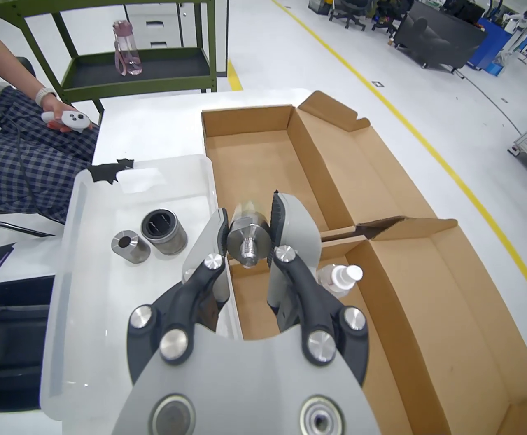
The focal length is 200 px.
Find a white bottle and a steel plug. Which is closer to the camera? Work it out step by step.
White bottle: pixel (340, 279), depth ≈ 20.4 cm
Steel plug: pixel (129, 246), depth ≈ 28.2 cm
Comparison: 20.4 < 28.2
Closer to the camera: white bottle
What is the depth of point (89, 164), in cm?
57.2
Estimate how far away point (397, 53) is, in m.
2.799
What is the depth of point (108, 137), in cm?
45.9
